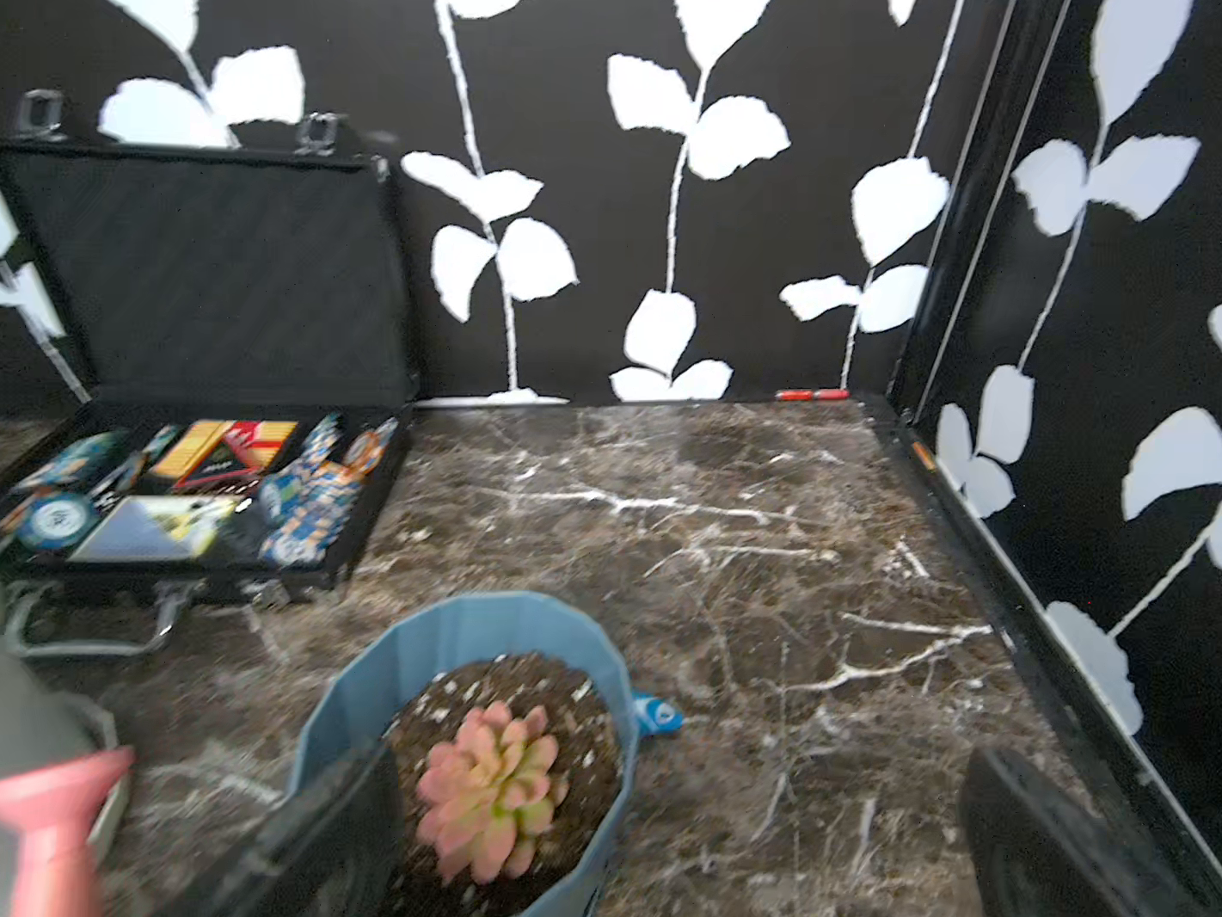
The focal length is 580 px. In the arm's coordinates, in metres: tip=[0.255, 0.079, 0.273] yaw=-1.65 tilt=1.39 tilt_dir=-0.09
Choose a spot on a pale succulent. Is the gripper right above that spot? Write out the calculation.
Pale succulent: pixel (488, 788)
Where the gripper would land: below the picture
Offset right in the picture ≈ -0.074 m
Offset up in the picture ≈ 0.066 m
Picture right, in the arm's axes = (cos(yaw), sin(yaw)) = (cos(-1.65), sin(-1.65)) = (-0.079, -0.997)
Picture up, in the arm's axes = (-sin(yaw), cos(yaw)) = (0.997, -0.079)
Move = offset right × picture right + offset up × picture up = -0.074 × (-0.079, -0.997) + 0.066 × (0.997, -0.079) = (0.072, 0.069) m
New position = tip + move = (0.255, 0.079) + (0.072, 0.069) = (0.327, 0.148) m
Length of the move = √(0.072² + 0.069²) = 0.100 m
Lined up (within 0.02 m)? 0.100 ≥ 0.02, so no
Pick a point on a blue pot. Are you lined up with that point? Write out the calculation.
Blue pot: pixel (476, 627)
Where the gripper would land: below the picture
Offset right in the picture ≈ -0.097 m
Offset up in the picture ≈ 0.138 m
Picture right, in the arm's axes = (cos(yaw), sin(yaw)) = (cos(-1.65), sin(-1.65)) = (-0.079, -0.997)
Picture up, in the arm's axes = (-sin(yaw), cos(yaw)) = (0.997, -0.079)
Move = offset right × picture right + offset up × picture up = -0.097 × (-0.079, -0.997) + 0.138 × (0.997, -0.079) = (0.145, 0.086) m
New position = tip + move = (0.255, 0.079) + (0.145, 0.086) = (0.400, 0.165) m
Length of the move = √(0.145² + 0.086²) = 0.169 m
Lined up (within 0.02 m)? 0.169 ≥ 0.02, so no
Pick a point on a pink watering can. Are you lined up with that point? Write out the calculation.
Pink watering can: pixel (46, 803)
Where the gripper would land: below the picture
Offset right in the picture ≈ -0.226 m
Offset up in the picture ≈ 0.047 m
Picture right, in the arm's axes = (cos(yaw), sin(yaw)) = (cos(-1.65), sin(-1.65)) = (-0.079, -0.997)
Picture up, in the arm's axes = (-sin(yaw), cos(yaw)) = (0.997, -0.079)
Move = offset right × picture right + offset up × picture up = -0.226 × (-0.079, -0.997) + 0.047 × (0.997, -0.079) = (0.065, 0.222) m
New position = tip + move = (0.255, 0.079) + (0.065, 0.222) = (0.320, 0.301) m
Length of the move = √(0.065² + 0.222²) = 0.231 m
Lined up (within 0.02 m)? 0.231 ≥ 0.02, so no
